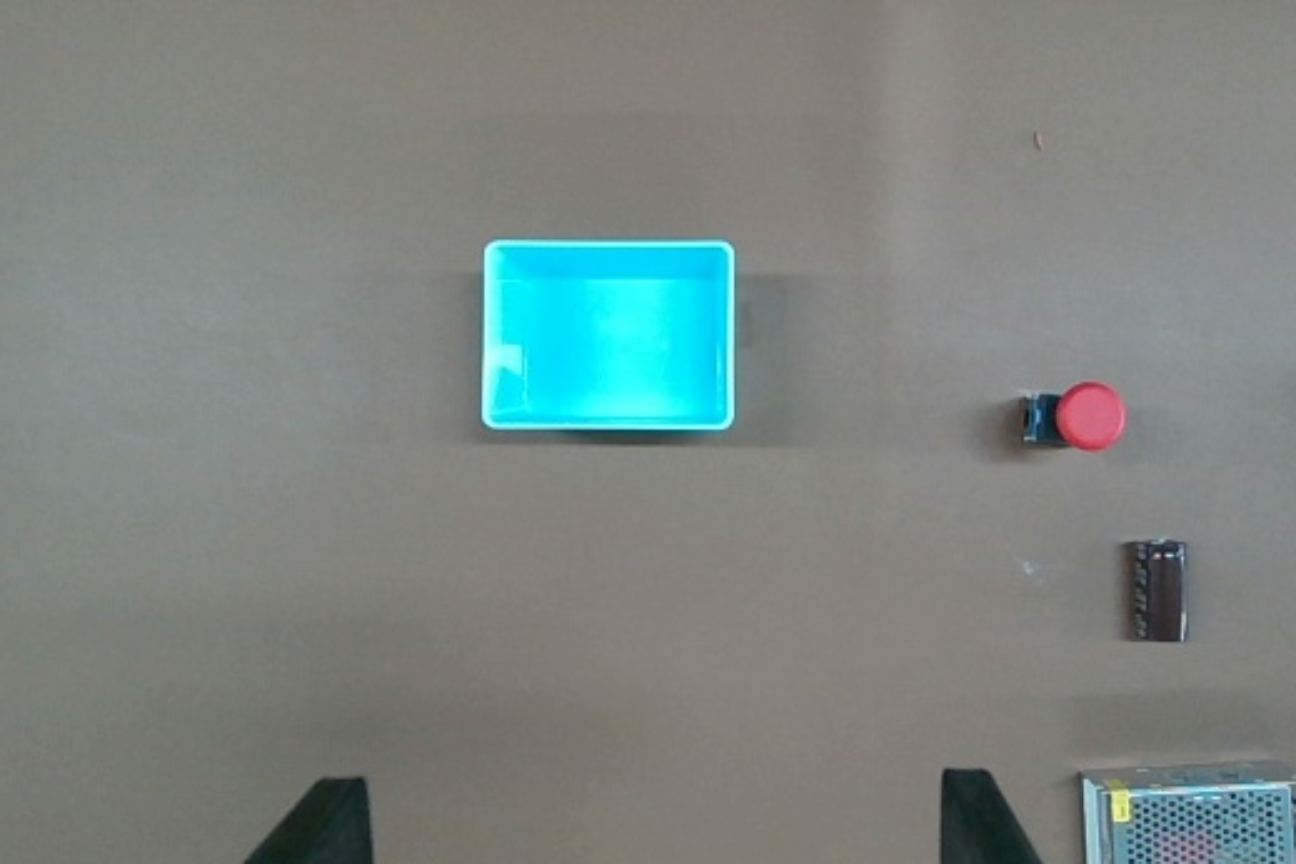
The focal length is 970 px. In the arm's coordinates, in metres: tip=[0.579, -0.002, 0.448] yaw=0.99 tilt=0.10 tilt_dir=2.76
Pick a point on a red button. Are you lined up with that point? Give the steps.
Red button: at (1082, 415)
Going straight down, the gripper lands at: (723, 536)
Gap right in the image ~ 0.208 m
Gap up in the image ~ 0.072 m
Image right, in the arm's axes = (cos(yaw), sin(yaw)) = (cos(0.99), sin(0.99)) = (0.549, 0.836)
Image up, in the arm's axes = (-sin(yaw), cos(yaw)) = (-0.836, 0.549)
Move = gap right * image right + gap up * image up = 0.208 * (0.549, 0.836) + 0.072 * (-0.836, 0.549) = (0.054, 0.213) m
Target = tip + move = (0.579, -0.002) + (0.054, 0.213) = (0.633, 0.211) m
Length of the move = sqrt(0.054**2 + 0.213**2) = 0.220 m
Lined up (within 0.02 m)? 0.220 >= 0.02, so no
